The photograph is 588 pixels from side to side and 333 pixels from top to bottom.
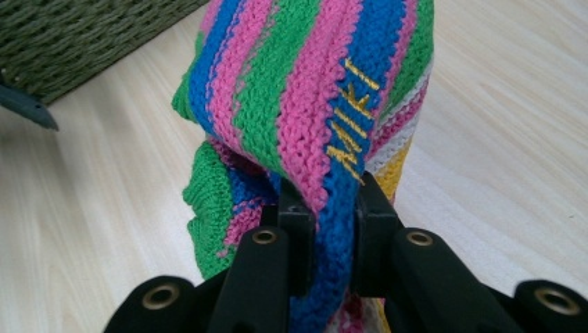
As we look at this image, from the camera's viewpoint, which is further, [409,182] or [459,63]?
[459,63]

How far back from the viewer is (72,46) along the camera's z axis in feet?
0.92

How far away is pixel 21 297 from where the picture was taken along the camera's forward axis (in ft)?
0.78

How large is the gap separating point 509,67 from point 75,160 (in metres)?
0.37

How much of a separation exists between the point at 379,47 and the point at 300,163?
0.04m

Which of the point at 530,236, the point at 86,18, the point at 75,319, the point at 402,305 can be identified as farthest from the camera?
the point at 86,18

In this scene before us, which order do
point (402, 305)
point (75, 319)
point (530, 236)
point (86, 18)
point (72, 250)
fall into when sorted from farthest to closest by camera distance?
point (86, 18) > point (72, 250) > point (75, 319) > point (530, 236) > point (402, 305)

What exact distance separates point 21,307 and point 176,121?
0.618 ft

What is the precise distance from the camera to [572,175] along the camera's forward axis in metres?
0.19

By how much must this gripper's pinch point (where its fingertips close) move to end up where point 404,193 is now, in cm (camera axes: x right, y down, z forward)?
(6.6, 1.2, 9.2)

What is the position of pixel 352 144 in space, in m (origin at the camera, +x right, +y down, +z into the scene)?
(0.016, -0.006, 0.082)

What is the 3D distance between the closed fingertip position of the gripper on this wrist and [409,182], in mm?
117

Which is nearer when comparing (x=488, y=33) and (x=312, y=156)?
(x=312, y=156)

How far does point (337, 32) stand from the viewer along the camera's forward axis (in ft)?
0.28

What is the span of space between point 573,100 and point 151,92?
1.106 feet

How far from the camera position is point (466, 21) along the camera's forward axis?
24.2 cm

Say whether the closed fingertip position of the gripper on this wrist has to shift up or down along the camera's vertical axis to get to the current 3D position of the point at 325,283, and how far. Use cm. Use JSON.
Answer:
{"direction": "down", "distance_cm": 2.4}

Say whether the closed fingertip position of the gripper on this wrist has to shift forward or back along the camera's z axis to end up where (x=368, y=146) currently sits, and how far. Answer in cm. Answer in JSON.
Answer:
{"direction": "back", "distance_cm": 2.9}

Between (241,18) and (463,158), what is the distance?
175mm

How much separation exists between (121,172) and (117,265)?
7.9 centimetres

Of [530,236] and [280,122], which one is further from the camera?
[530,236]

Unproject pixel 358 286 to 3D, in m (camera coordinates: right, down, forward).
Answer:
(0.017, 0.031, 0.077)

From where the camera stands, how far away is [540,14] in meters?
0.23

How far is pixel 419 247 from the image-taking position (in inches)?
2.59

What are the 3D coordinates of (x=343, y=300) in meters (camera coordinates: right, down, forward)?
(0.013, 0.036, 0.082)

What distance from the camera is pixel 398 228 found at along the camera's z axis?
0.243 ft

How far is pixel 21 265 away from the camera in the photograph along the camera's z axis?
24.9 cm
